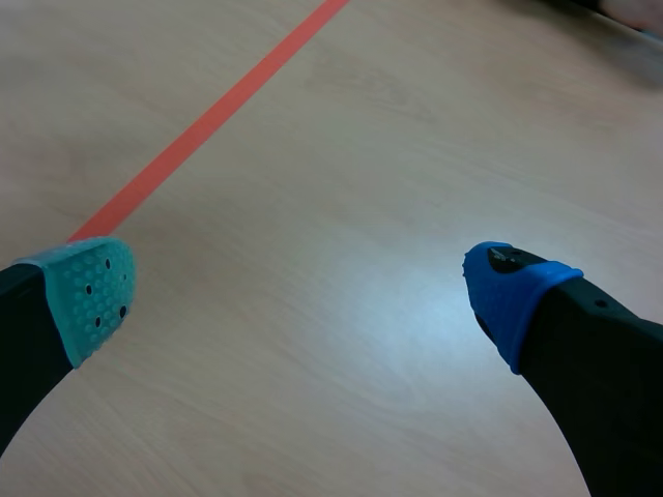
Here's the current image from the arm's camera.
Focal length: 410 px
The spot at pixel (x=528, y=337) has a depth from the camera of nine centimetres.
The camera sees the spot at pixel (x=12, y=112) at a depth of thirty-four centimetres.
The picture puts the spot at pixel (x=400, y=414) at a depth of twenty-seven centimetres.
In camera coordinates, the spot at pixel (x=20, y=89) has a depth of thirty-five centimetres.
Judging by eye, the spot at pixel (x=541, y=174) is thirty-eight centimetres from the camera.
